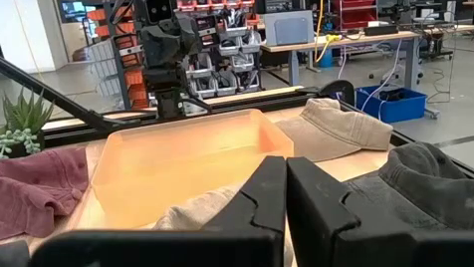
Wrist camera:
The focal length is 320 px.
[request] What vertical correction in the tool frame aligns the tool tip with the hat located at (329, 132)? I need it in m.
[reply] down by 0.168
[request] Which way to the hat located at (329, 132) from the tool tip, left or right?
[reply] right
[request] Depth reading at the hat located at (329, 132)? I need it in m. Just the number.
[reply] 0.537
